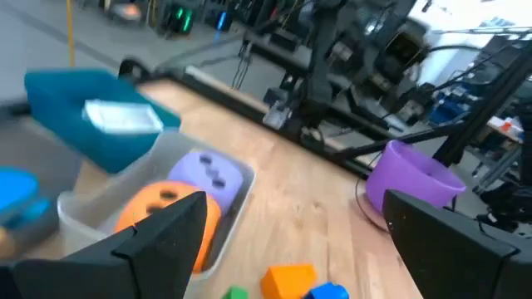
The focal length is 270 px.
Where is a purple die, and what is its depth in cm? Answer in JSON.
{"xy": [204, 169], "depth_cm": 31.9}
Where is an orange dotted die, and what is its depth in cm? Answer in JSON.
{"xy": [288, 281], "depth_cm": 30.5}
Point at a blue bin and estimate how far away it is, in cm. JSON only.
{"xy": [60, 88], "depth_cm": 40.7}
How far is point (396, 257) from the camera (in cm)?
48.5
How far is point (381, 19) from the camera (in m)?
0.49
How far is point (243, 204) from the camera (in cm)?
31.0
